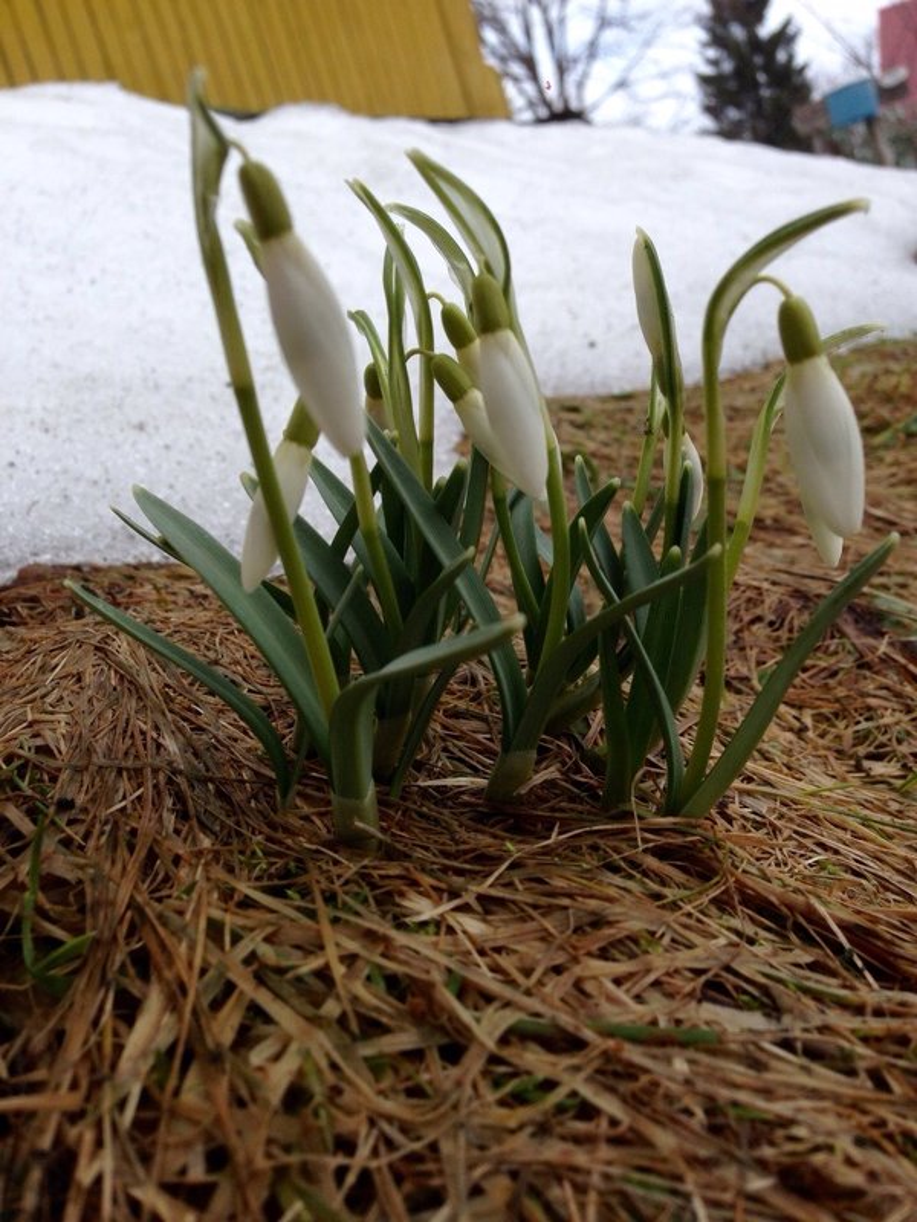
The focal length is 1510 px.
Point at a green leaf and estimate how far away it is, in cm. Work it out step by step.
Position in the image: (463, 582)
Opposite edges: (372, 420), (521, 707)
Span in the image = √((521 − 372)² + (707 − 420)²) = 323 px
Real span ≈ 5.5 cm
Depth = focal length × real span / span in the image = 1510 × 5.5 / 323 = 25.7 cm
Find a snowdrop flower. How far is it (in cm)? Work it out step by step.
Position in the image: (306, 316)
Opposite edges: (248, 161), (352, 454)
Span in the image = √((352 − 248)² + (454 − 161)²) = 311 px
Real span ≈ 4.0 cm
Depth = focal length × real span / span in the image = 1510 × 4.0 / 311 = 19.4 cm
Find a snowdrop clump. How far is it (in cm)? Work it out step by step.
Position in the image: (433, 535)
Opposite edges: (237, 407), (812, 645)
Span in the image = √((812 − 237)² + (645 − 407)²) = 622 px
Real span ≈ 10.3 cm
Depth = focal length × real span / span in the image = 1510 × 10.3 / 622 = 25.0 cm
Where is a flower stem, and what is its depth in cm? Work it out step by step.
Position in the image: (716, 575)
Opposite edges: (683, 804), (711, 327)
Span in the image = √((711 − 683)² + (804 − 327)²) = 478 px
Real span ≈ 7.6 cm
Depth = focal length × real span / span in the image = 1510 × 7.6 / 478 = 24.0 cm
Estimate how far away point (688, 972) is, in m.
0.22
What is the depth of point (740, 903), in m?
0.25
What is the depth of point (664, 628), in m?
0.26
